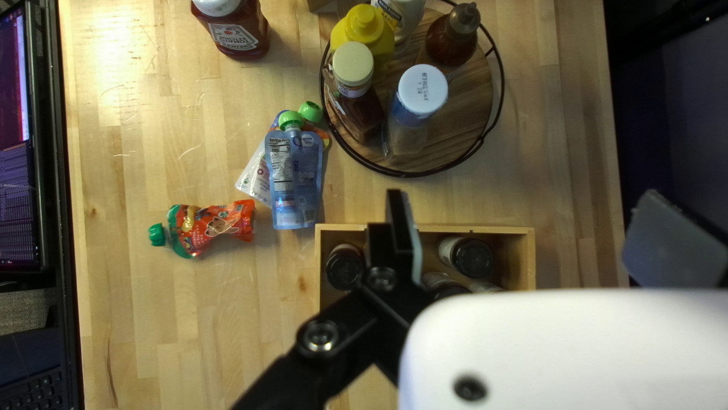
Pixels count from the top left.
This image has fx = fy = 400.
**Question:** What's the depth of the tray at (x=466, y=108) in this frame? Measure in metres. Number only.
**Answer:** 0.545

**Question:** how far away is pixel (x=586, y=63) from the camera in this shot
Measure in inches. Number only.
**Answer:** 22.8

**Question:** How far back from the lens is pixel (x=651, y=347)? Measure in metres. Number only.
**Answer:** 0.075

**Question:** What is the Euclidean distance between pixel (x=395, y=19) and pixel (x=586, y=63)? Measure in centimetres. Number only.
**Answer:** 32.1

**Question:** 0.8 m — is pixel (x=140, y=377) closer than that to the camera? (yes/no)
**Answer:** yes

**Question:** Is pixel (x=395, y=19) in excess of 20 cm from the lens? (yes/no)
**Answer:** yes

